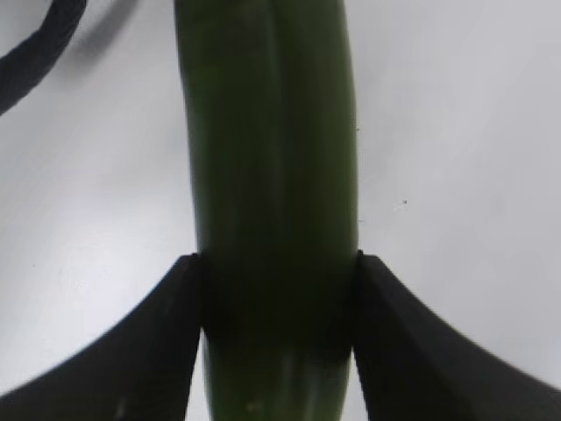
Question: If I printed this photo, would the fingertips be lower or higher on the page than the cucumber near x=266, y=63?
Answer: lower

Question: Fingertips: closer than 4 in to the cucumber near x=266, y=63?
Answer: yes

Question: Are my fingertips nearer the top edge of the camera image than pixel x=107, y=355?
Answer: yes

